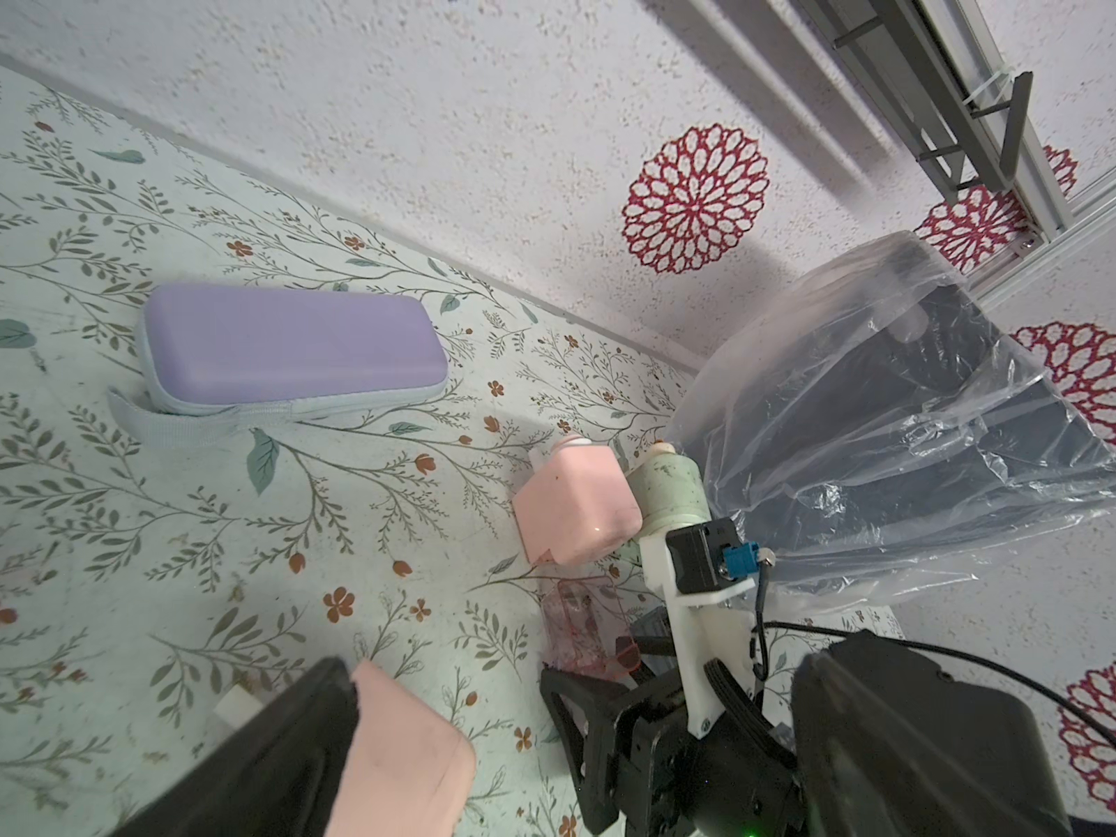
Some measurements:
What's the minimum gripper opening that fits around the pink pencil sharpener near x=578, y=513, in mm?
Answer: 86 mm
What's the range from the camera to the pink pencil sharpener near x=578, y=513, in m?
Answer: 0.300 m
